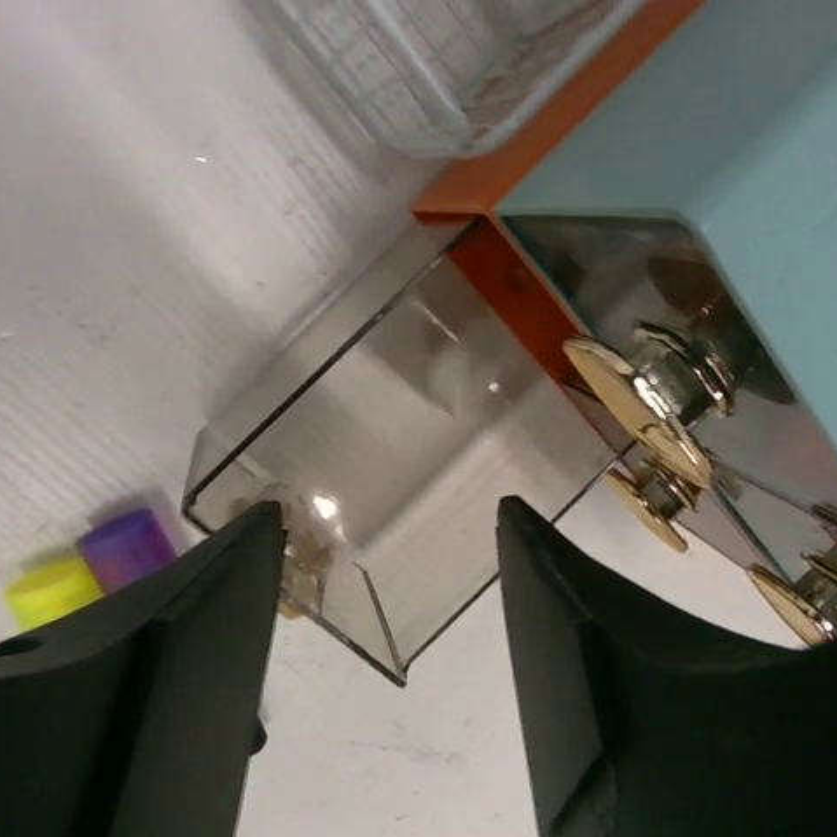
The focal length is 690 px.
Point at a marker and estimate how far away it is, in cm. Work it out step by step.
Location: (81, 570)
Edges: (11, 611), (91, 571)
Size in the image = √((91 - 11)² + (611 - 571)²) = 89 px
Actual size ≈ 2.7 cm
Distance from the camera = focal length × actual size / size in the image = 690 × 2.7 / 89 = 20.9 cm
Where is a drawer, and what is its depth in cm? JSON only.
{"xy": [359, 472], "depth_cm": 24.7}
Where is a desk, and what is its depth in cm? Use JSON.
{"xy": [62, 228], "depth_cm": 20.0}
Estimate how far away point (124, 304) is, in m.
0.210
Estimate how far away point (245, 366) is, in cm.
22.5
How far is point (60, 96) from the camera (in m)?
0.190
